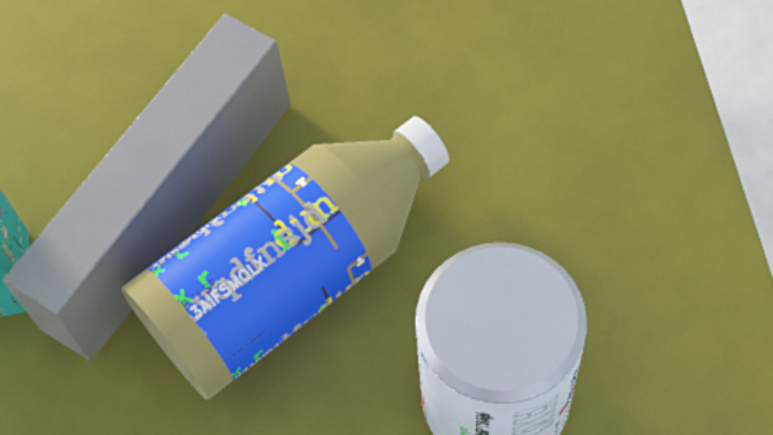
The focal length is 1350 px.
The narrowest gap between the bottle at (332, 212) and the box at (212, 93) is 0.6 cm.
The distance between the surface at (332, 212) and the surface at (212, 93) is 9.2 cm.
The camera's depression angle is 64 deg.
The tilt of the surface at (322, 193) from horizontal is 4 deg.
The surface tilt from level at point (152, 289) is 22 deg.
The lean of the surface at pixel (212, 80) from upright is 90 deg.
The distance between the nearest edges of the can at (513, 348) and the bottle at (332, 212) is 4.7 cm.
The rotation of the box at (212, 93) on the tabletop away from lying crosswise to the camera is 57 deg.
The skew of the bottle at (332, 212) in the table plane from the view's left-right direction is 40 deg.
